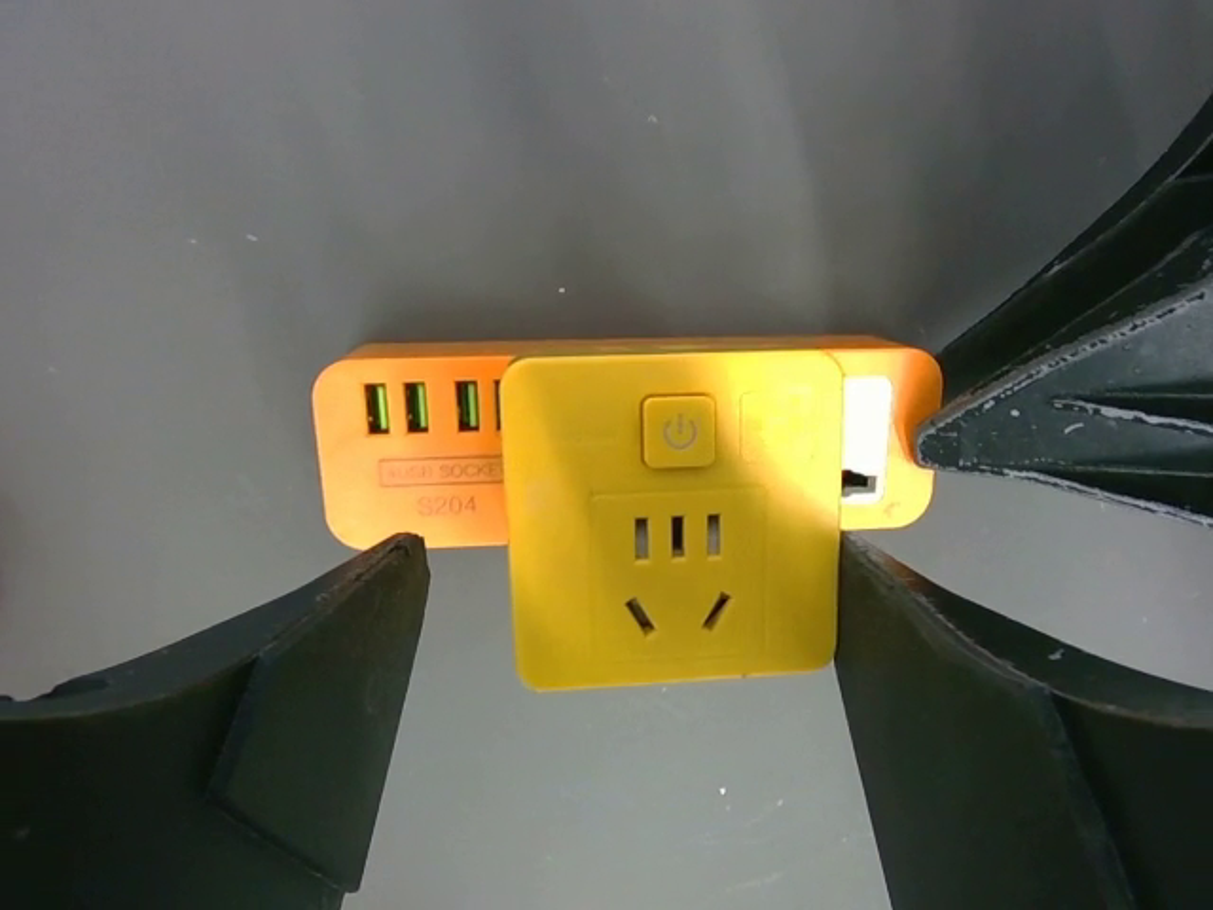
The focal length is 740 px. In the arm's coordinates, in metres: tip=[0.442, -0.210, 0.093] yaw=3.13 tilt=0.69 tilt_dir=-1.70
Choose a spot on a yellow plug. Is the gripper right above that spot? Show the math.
Yellow plug: pixel (671, 522)
Spot straight below the gripper: (620, 551)
Error right in the picture ≈ 0.008 m
Error up in the picture ≈ 0.010 m
Picture right, in the arm's axes = (cos(yaw), sin(yaw)) = (cos(3.13), sin(3.13)) = (-1.000, 0.012)
Picture up, in the arm's axes = (-sin(yaw), cos(yaw)) = (-0.012, -1.000)
Move = error right × picture right + error up × picture up = 0.008 × (-1.000, 0.012) + 0.010 × (-0.012, -1.000) = (-0.008, -0.010) m
Goal = tip + move = (0.442, -0.210) + (-0.008, -0.010) = (0.434, -0.220) m
Length of the move = √((-0.008)² + (-0.010)²) = 0.013 m
Lined up (within 0.02 m)? 0.013 < 0.02, so yes
